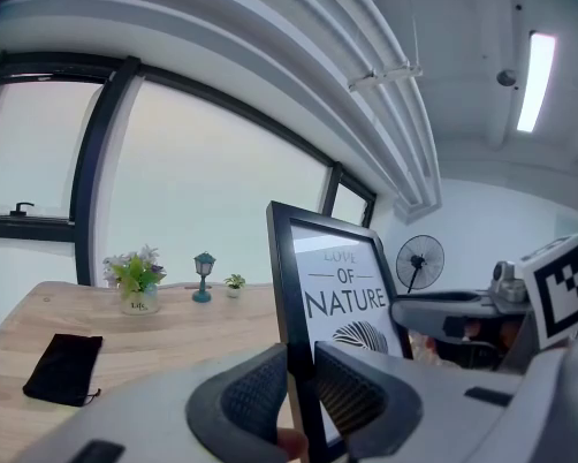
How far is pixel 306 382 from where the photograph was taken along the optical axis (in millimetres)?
87

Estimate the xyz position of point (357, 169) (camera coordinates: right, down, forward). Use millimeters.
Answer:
(666, -624, 1616)

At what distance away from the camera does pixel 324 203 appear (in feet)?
5.216

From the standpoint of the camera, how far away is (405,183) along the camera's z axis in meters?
1.970

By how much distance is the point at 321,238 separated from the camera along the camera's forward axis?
0.487 feet

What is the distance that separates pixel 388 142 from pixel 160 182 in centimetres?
172.2

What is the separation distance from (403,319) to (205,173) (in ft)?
3.757

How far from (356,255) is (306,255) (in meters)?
0.057

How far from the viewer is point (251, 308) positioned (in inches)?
24.84

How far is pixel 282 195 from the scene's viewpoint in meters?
1.362

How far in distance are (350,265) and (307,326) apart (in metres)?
0.069

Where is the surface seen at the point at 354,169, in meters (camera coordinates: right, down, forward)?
(0.639, -0.630, 1.641)

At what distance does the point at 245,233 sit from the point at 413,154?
1.629 metres

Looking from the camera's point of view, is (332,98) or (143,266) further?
(332,98)

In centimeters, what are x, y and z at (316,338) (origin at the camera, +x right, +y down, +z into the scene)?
(1.9, 7.6, 10.7)

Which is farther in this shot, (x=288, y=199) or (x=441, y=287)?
(x=441, y=287)

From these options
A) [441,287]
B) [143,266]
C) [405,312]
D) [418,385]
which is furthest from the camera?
[441,287]

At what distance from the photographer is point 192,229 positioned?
99.2 cm

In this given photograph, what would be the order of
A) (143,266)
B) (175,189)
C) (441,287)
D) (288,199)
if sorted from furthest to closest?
(441,287), (288,199), (175,189), (143,266)

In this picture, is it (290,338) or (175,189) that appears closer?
(290,338)

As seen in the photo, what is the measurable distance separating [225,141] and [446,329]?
125.8cm

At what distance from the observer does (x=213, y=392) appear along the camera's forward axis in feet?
0.146

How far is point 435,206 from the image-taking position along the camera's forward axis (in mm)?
2238
